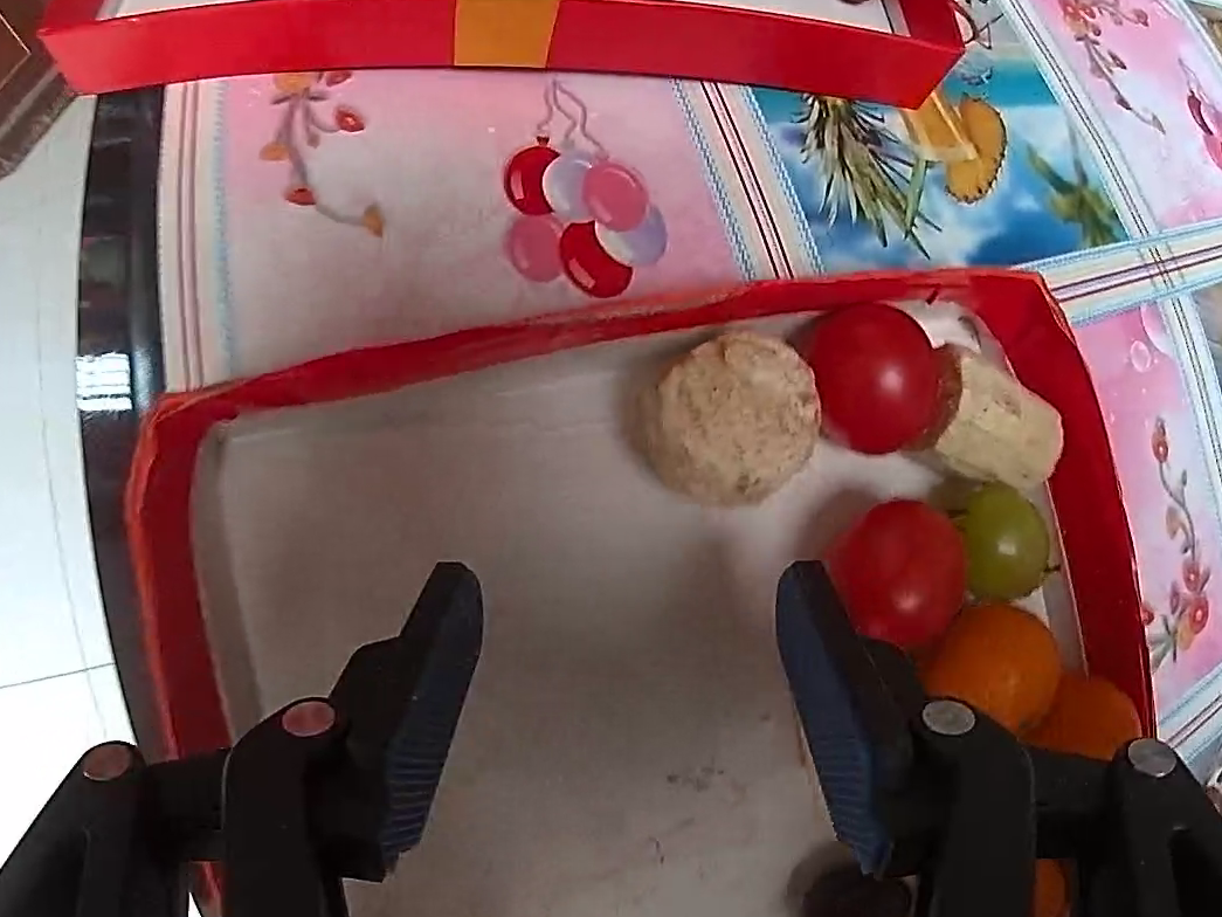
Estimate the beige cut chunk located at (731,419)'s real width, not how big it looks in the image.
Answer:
Roughly 3.6 centimetres
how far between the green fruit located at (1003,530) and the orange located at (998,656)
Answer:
Roughly 2.9 centimetres
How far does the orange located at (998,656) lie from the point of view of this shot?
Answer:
Roughly 12.6 centimetres
